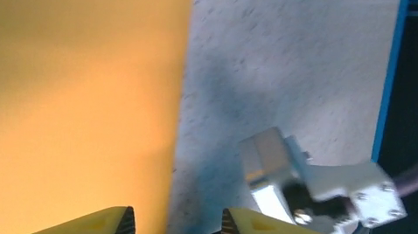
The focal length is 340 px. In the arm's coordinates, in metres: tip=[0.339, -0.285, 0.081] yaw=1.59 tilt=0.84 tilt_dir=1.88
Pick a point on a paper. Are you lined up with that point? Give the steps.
Paper: pixel (77, 81)
Where the gripper would land, going straight down: (48, 148)
Gap right in the picture ≈ 0.016 m
Gap up in the picture ≈ 0.027 m
Picture right, in the arm's axes = (cos(yaw), sin(yaw)) = (cos(1.59), sin(1.59)) = (-0.019, 1.000)
Picture up, in the arm's axes = (-sin(yaw), cos(yaw)) = (-1.000, -0.019)
Move = gap right × picture right + gap up × picture up = 0.016 × (-0.019, 1.000) + 0.027 × (-1.000, -0.019) = (-0.027, 0.015) m
New position = tip + move = (0.339, -0.285) + (-0.027, 0.015) = (0.312, -0.270) m
Length of the move = √((-0.027)² + 0.015²) = 0.031 m
Lined up (within 0.02 m)? 0.031 ≥ 0.02, so no
